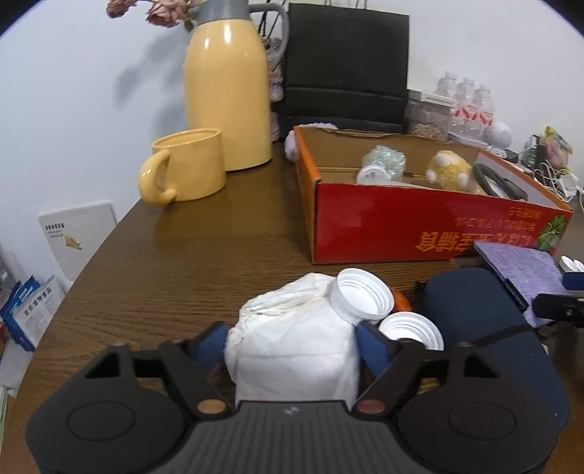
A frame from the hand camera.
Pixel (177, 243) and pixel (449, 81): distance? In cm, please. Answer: Roughly 72.1 centimeters.
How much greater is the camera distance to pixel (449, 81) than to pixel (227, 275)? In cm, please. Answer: Close to 27.6 centimeters.
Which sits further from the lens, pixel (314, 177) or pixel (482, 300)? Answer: The farther one is pixel (314, 177).
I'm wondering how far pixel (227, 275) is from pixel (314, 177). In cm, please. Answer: About 10.2 centimeters apart.
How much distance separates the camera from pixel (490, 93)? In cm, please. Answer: It's roughly 50.9 centimeters from the lens.
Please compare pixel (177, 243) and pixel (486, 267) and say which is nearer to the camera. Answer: Pixel (486, 267) is closer to the camera.
